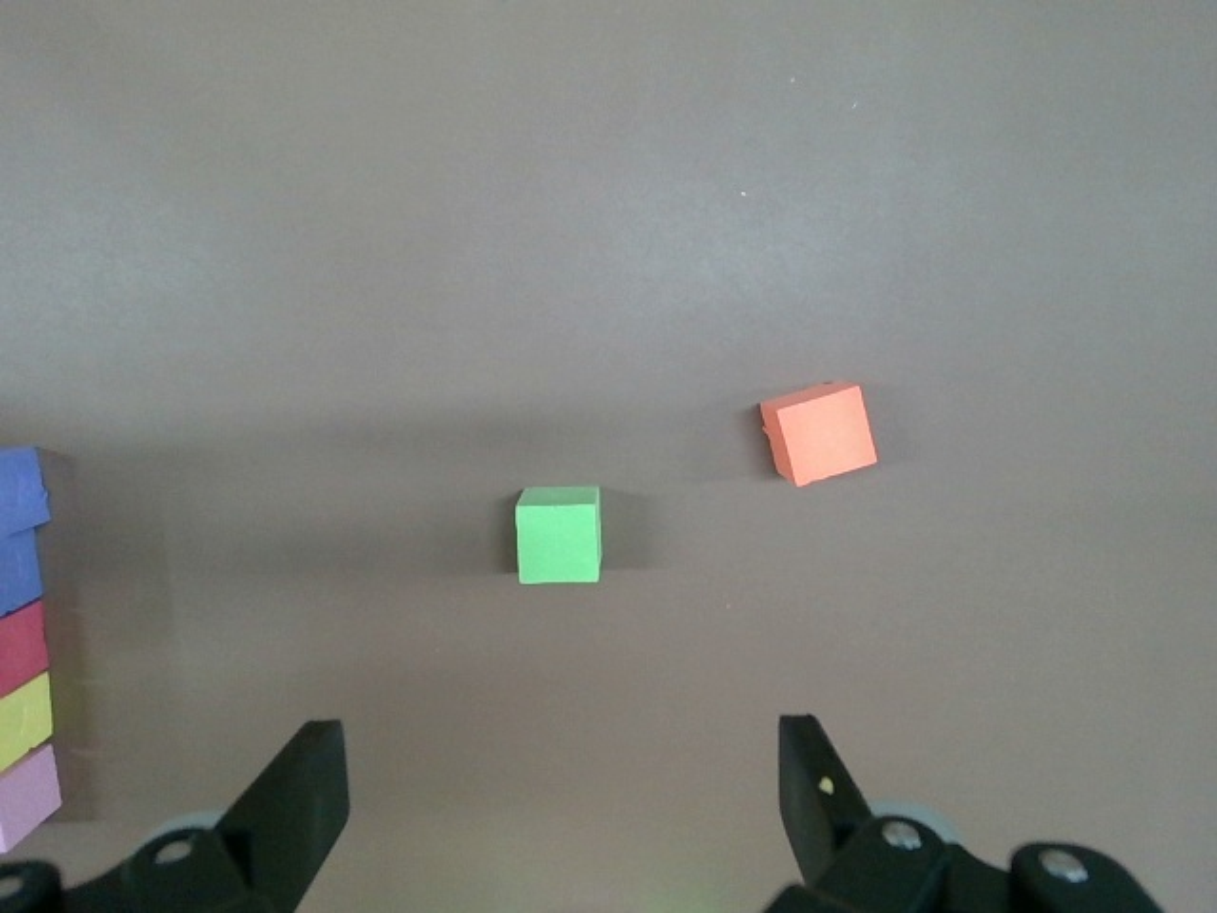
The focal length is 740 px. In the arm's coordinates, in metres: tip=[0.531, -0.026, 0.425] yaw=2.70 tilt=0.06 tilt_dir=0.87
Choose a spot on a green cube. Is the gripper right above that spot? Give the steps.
Green cube: pixel (556, 518)
Where the gripper would land: (602, 440)
Offset right in the picture: about -0.033 m
Offset up in the picture: about -0.049 m
Picture right, in the arm's axes = (cos(yaw), sin(yaw)) = (cos(2.70), sin(2.70)) = (-0.904, 0.427)
Picture up, in the arm's axes = (-sin(yaw), cos(yaw)) = (-0.427, -0.904)
Move = offset right * picture right + offset up * picture up = -0.033 * (-0.904, 0.427) + (-0.049) * (-0.427, -0.904) = (0.051, 0.030) m
Goal = tip + move = (0.531, -0.026) + (0.051, 0.030) = (0.582, 0.004) m
Distance to move = sqrt(0.051^2 + 0.030^2) = 0.059 m
Lined up (within 0.02 m)? 0.059 >= 0.02, so no
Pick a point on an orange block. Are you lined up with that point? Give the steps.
Orange block: pixel (818, 427)
Where the gripper would land: (602, 440)
Offset right in the picture: about 0.155 m
Offset up in the picture: about 0.016 m
Picture right, in the arm's axes = (cos(yaw), sin(yaw)) = (cos(2.70), sin(2.70)) = (-0.904, 0.427)
Picture up, in the arm's axes = (-sin(yaw), cos(yaw)) = (-0.427, -0.904)
Move = offset right * picture right + offset up * picture up = 0.155 * (-0.904, 0.427) + 0.016 * (-0.427, -0.904) = (-0.147, 0.052) m
Goal = tip + move = (0.531, -0.026) + (-0.147, 0.052) = (0.384, 0.026) m
Distance to move = sqrt((-0.147)^2 + 0.052^2) = 0.156 m
Lined up (within 0.02 m)? 0.156 >= 0.02, so no
